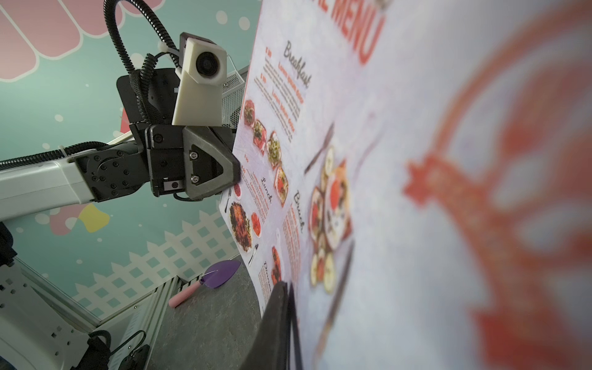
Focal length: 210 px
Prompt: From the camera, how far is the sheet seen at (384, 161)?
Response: roughly 5.2 cm

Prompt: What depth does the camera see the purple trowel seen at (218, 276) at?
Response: roughly 59.5 cm

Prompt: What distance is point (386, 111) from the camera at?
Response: roughly 5.2 cm

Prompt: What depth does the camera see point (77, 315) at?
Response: roughly 64.1 cm

